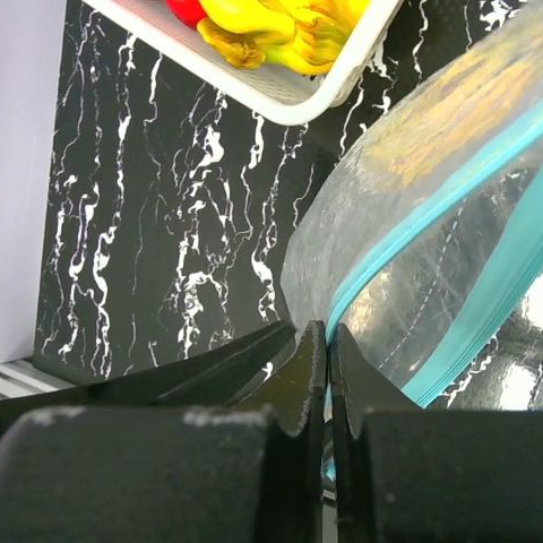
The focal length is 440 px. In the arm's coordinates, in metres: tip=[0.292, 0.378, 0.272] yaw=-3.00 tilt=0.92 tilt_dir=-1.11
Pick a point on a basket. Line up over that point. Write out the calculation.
Basket: pixel (263, 89)
Spot straight below the gripper: (443, 293)
Gap right in the image ≈ -0.119 m
Gap up in the image ≈ 0.159 m
Image right, in the arm's axes = (cos(yaw), sin(yaw)) = (cos(-3.00), sin(-3.00)) = (-0.990, -0.141)
Image up, in the arm's axes = (-sin(yaw), cos(yaw)) = (0.141, -0.990)
Move = gap right · image right + gap up · image up = -0.119 · (-0.990, -0.141) + 0.159 · (0.141, -0.990) = (0.140, -0.141) m
New position = tip + move = (0.292, 0.378) + (0.140, -0.141) = (0.432, 0.237) m
Length of the move = √(0.140² + (-0.141)²) = 0.199 m
Lined up before moving (within 0.02 m)? 0.199 ≥ 0.02, so no
